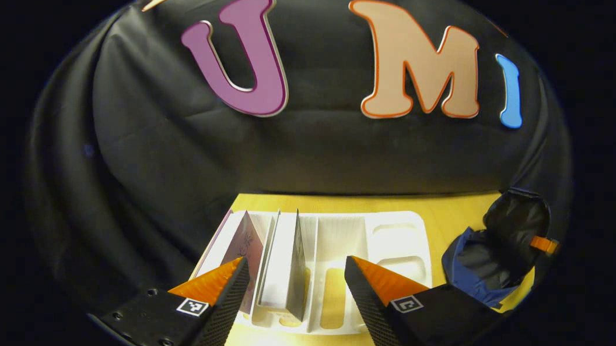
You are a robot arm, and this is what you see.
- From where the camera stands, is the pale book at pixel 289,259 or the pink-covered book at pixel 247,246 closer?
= pale book
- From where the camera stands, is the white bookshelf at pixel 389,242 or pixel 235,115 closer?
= white bookshelf at pixel 389,242
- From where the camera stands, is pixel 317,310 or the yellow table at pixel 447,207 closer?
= pixel 317,310
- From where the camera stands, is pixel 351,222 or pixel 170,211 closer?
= pixel 351,222
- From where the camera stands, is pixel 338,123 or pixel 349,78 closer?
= pixel 349,78
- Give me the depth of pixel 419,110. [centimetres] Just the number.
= 34.3
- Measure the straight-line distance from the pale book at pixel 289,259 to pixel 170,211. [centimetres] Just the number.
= 54.5
